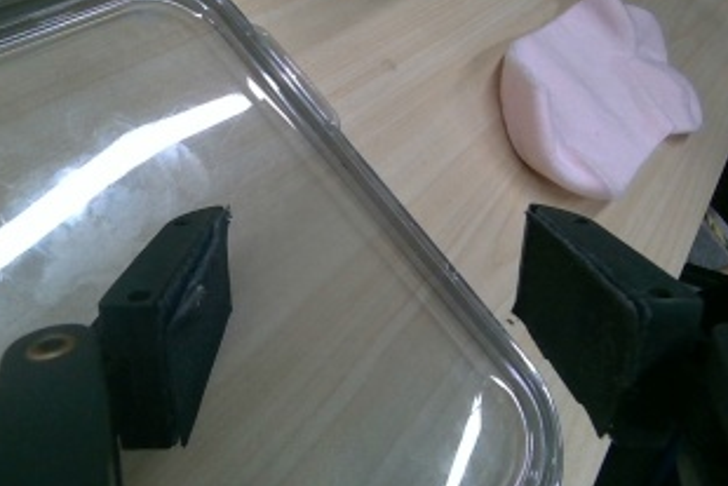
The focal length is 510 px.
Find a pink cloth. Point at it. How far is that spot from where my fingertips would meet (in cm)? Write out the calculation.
Where the fingertips would meet: at (370, 242), depth ≈ 11.4 cm
Pink cloth: at (597, 97), depth ≈ 24.2 cm
Ahead = object depth - fingertip depth = 24.2 - 11.4 = 12.8 cm
Right of the fingertips ≈ 12.0 cm
Down from the fingertips ≈ -6.1 cm
Total distance = √(ahead² + right² + down²) = √(12.8² + 12.0² + (-6.1)²) = 18.6 cm
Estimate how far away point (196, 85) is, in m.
0.149
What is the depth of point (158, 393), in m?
0.068
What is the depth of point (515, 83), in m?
0.201
